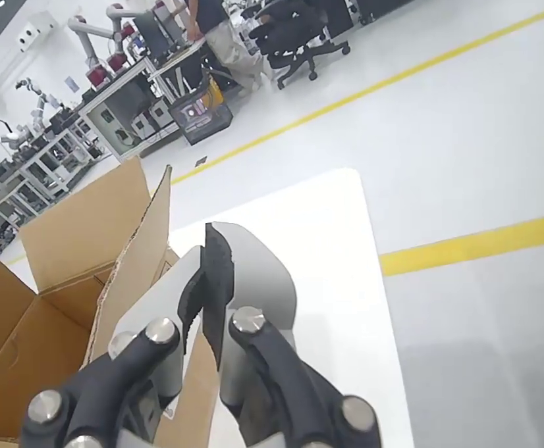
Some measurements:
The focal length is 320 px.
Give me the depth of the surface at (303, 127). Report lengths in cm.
231.8
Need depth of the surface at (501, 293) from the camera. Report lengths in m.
0.978
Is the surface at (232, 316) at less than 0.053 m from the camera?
No.
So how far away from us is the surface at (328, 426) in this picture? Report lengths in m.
0.063
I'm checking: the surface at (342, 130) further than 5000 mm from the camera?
No.
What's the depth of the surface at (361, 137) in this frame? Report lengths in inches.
75.2
